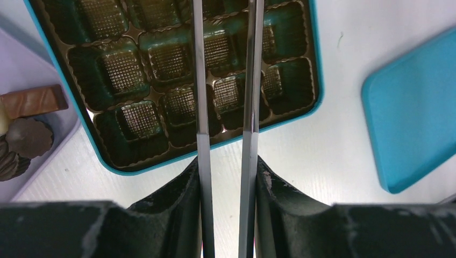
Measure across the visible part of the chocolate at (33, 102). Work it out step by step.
Actual size: about 1.9 cm
Edges: (31, 89), (36, 114)
Size in pixels = sqrt((36 - 31)^2 + (114 - 89)^2) = 25 px
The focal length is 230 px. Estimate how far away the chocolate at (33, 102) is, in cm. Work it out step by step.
Depth = focal length * actual size / size in pixels = 230 * 1.9 / 25 = 17.5 cm
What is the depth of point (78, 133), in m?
0.196
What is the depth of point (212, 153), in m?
0.241
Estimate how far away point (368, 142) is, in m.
0.306
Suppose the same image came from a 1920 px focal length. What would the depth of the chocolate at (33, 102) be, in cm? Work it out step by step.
Depth = focal length * actual size / size in pixels = 1920 * 1.9 / 25 = 145.9 cm
